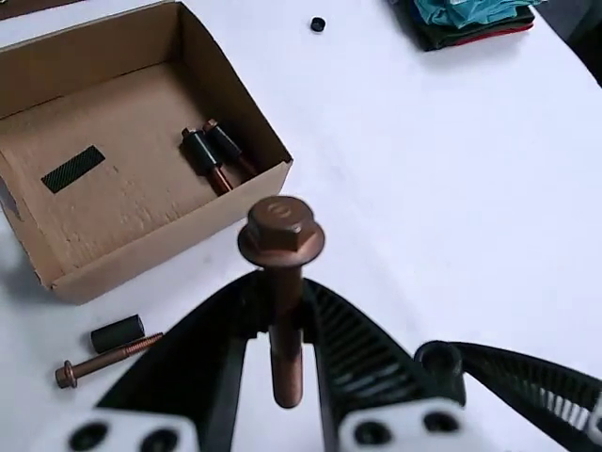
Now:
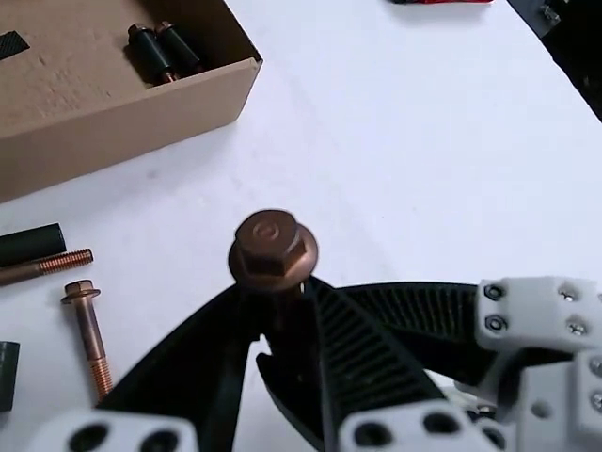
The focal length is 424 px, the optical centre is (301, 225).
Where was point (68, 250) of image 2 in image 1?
[145, 335]
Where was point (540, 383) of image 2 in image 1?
out of view
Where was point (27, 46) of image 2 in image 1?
[103, 157]
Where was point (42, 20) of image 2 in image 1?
[113, 131]
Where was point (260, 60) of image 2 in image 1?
[290, 160]
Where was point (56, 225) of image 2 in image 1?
[137, 316]
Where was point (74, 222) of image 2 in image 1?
[149, 308]
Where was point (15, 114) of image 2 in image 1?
[99, 220]
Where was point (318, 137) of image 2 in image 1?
[349, 204]
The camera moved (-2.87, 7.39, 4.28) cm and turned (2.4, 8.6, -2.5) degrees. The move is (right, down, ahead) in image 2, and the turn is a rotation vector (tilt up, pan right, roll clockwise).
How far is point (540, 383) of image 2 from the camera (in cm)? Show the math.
Same point in image 1: out of view, so can't triangulate
Depth by eye ≈ 10.8 cm
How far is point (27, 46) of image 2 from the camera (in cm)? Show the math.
Same point in image 1: (103, 157)
Lens distortion: small
Without the rotation = (103, 157) rotated by (-2.4, -8.6, 2.5) degrees = (24, 159)
Parallax in y = 159 - 46 = 113 px
Pixels from centre = 159 - 225 = -66 px
Depth = (focal length · move down - pixels from centre · move ahead) / parallax = (424 · 7.39 - (-66) · 4.28) / 113 = (3133.36 - (-282.48)) / 113 = 3415.84 / 113 = 30.2 cm
